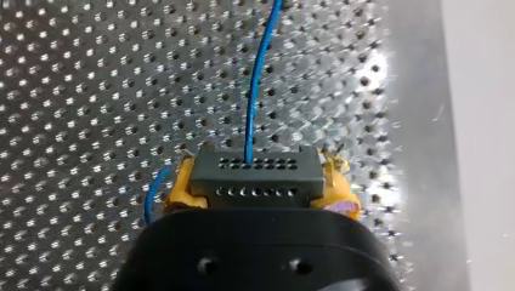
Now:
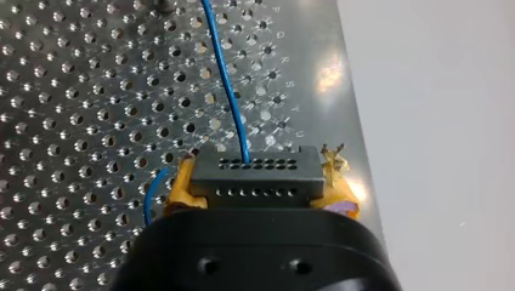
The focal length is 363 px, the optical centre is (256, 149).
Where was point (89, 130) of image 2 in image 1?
[208, 109]
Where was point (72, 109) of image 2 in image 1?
[195, 90]
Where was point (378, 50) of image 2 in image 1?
[473, 52]
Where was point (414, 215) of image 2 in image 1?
[497, 207]
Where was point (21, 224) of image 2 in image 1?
[146, 186]
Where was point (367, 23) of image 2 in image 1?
[464, 27]
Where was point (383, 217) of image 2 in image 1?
[467, 207]
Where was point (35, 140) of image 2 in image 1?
[163, 114]
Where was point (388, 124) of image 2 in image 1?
[478, 121]
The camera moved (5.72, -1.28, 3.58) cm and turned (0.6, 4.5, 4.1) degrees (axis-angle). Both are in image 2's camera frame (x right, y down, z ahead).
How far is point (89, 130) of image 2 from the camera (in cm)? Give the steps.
Match in image 1: (208, 109)
Lens distortion: small
Corrected for the turn = (208, 109) rotated by (-0.6, -4.5, -4.1) degrees = (176, 117)
Shift in x = 176 - 89 = 87 px
Pixels from centre = 176 - 256 = -80 px
Depth = (focal length × move right - pixels from centre × move ahead) / shift = (363 × 5.72 - (-80) × 3.58) / 87 = (2076.36 - (-286.4)) / 87 = 2362.76 / 87 = 27.2 cm
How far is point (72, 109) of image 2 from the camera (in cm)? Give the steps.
Match in image 1: (195, 90)
Lens distortion: small
Corrected for the turn = (195, 90) rotated by (-0.6, -4.5, -4.1) degrees = (161, 99)
Shift in x = 161 - 72 = 89 px
Pixels from centre = 161 - 256 = -95 px
Depth = (focal length × move right - pixels from centre × move ahead) / shift = (363 × 5.72 - (-95) × 3.58) / 89 = (2076.36 - (-340.1)) / 89 = 2416.46 / 89 = 27.2 cm
